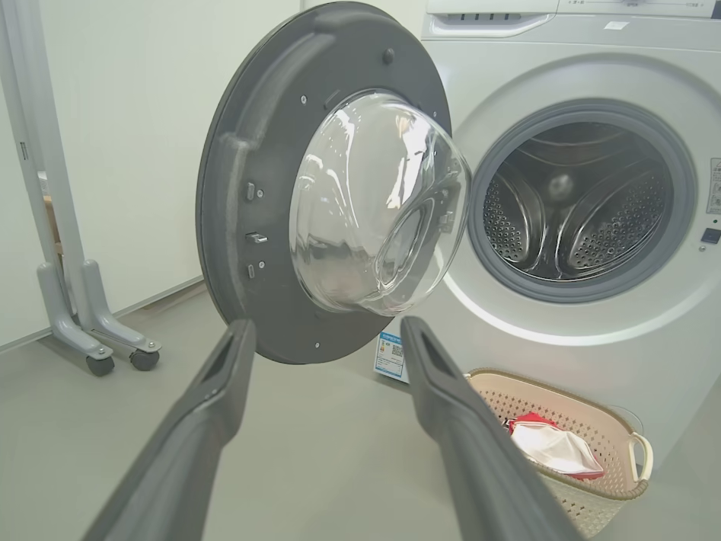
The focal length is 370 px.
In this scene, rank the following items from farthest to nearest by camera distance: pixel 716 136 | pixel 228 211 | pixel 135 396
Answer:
pixel 135 396, pixel 716 136, pixel 228 211

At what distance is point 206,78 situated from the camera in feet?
3.237

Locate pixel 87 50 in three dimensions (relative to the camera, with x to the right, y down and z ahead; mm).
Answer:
(-576, -469, 738)

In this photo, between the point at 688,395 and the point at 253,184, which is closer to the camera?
the point at 253,184

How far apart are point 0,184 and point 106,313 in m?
0.350

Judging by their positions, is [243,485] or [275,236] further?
[243,485]

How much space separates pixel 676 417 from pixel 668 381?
71mm

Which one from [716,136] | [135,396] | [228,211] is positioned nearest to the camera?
[228,211]

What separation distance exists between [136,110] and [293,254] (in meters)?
0.725

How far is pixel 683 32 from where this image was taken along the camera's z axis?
505mm

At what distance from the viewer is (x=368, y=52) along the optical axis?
40.6cm

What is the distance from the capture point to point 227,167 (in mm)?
324

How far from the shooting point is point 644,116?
1.811 ft

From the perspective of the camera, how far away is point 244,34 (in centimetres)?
106.0

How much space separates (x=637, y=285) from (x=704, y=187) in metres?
0.161

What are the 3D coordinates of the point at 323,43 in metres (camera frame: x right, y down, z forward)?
(-0.035, -0.218, 0.363)

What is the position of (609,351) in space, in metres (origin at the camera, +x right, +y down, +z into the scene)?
(0.415, 0.137, 0.649)

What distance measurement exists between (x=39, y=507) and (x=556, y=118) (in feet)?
3.157

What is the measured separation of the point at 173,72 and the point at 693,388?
48.68 inches

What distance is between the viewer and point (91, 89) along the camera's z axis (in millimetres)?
759

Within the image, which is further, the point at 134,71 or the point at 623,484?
the point at 134,71

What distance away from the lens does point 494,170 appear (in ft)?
2.154

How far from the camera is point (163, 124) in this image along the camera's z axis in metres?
0.909
